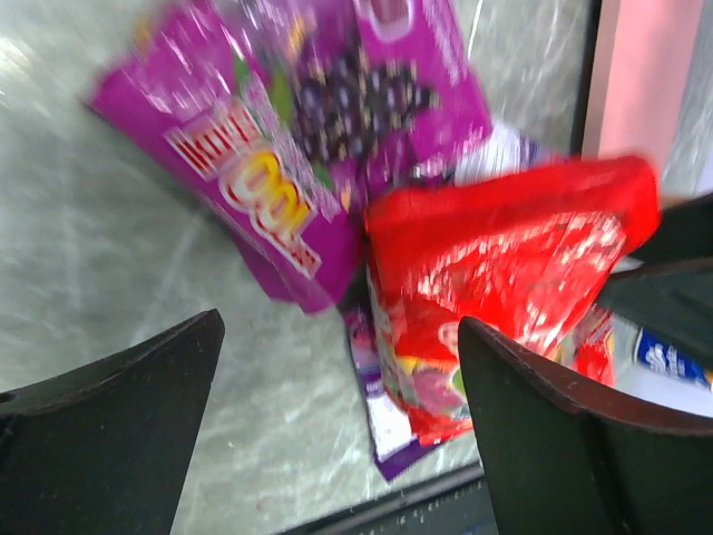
the depth at point (655, 133), in cm? Just the number.
45.1
How far does the camera sit from point (520, 143), in cm? Just the number.
32.2
I'd like to know which is nearer the camera: point (260, 350) or point (261, 174).
point (261, 174)
Work out how far point (136, 371) is from the camera's viewpoint. Give it in cm. Just the number.
9.4
From this vantage point, how far off is point (386, 240), in cm? Just the number.
19.3
So how far is point (136, 371) from point (520, 143), in cm? Just the number.
30.8
Point (74, 206): less than 9.5 cm from camera? (yes/no)
No.
